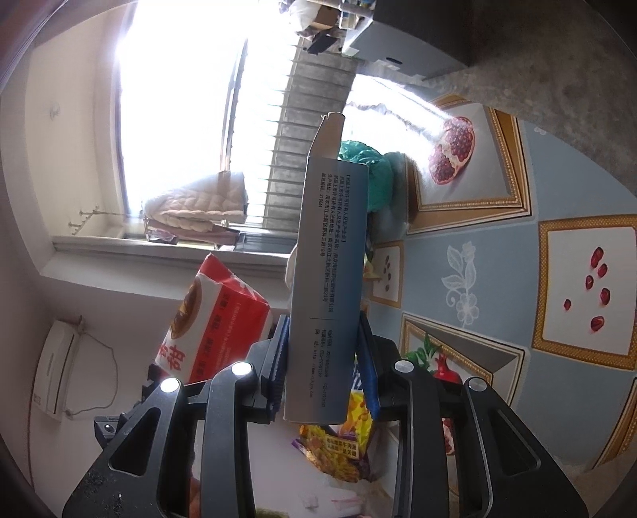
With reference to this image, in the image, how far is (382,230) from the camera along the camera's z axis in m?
0.277

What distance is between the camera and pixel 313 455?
0.267m

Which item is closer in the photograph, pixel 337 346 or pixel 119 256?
pixel 337 346

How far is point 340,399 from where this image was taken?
98 mm

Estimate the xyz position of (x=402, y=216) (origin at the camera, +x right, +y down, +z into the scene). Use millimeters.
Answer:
(78, -47, 237)

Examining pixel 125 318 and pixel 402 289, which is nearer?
pixel 402 289

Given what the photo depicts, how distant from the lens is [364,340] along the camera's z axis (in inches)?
3.78

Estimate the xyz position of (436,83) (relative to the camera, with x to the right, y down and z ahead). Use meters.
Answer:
(0.466, -0.754, 0.754)

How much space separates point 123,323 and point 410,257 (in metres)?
1.745

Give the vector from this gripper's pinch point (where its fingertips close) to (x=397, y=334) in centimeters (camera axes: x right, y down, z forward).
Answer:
(7.0, 3.4, 9.8)

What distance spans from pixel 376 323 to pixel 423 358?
0.092 metres

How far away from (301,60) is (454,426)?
230.4 cm

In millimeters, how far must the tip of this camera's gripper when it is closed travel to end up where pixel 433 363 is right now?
104

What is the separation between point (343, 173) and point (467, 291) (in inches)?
4.50

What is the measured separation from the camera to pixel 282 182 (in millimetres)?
2343

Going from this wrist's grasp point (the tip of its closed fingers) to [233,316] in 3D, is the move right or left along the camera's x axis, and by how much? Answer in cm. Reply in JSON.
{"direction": "left", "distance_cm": 8.8}

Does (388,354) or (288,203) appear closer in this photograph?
(388,354)

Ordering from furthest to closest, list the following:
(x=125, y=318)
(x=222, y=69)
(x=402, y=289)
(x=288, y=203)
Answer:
(x=288, y=203)
(x=222, y=69)
(x=125, y=318)
(x=402, y=289)

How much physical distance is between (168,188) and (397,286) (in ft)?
7.354

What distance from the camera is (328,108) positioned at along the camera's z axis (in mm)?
1884

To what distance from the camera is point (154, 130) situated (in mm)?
1635

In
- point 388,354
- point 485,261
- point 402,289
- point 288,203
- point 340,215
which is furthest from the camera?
point 288,203

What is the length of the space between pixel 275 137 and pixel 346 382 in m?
2.305

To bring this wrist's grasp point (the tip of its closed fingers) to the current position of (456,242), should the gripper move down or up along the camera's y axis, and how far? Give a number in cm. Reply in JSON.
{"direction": "up", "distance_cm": 5.2}

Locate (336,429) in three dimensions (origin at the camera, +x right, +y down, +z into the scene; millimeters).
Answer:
(12, 194, 237)

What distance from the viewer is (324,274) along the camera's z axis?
0.106 meters

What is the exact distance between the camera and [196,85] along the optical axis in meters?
1.499
